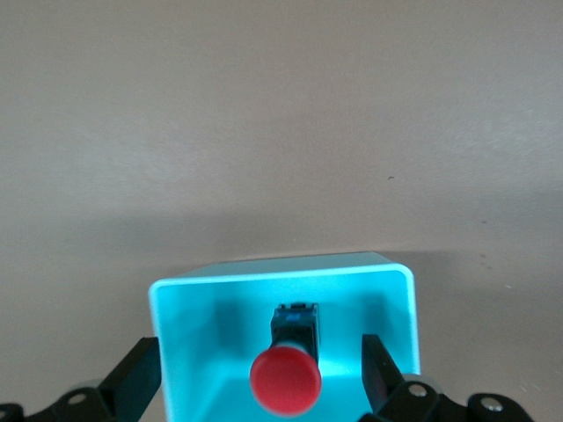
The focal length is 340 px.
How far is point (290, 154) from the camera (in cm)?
24.5
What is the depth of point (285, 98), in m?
0.242
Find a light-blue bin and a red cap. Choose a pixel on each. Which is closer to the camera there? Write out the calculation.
Light-blue bin: at (212, 311), depth ≈ 25.6 cm
Red cap: at (286, 381), depth ≈ 17.8 cm
Comparison: 17.8 < 25.6
Closer to the camera: red cap
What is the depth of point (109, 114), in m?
0.263
